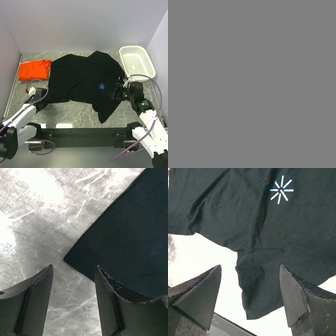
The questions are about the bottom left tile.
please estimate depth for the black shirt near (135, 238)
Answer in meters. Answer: Estimated at 0.175 meters.
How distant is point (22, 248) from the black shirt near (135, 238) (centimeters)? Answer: About 13.4 centimeters, straight-line.
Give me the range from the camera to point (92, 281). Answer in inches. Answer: Maybe 6.8 inches.
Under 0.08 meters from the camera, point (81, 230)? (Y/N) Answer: N
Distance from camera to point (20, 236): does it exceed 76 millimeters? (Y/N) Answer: Y
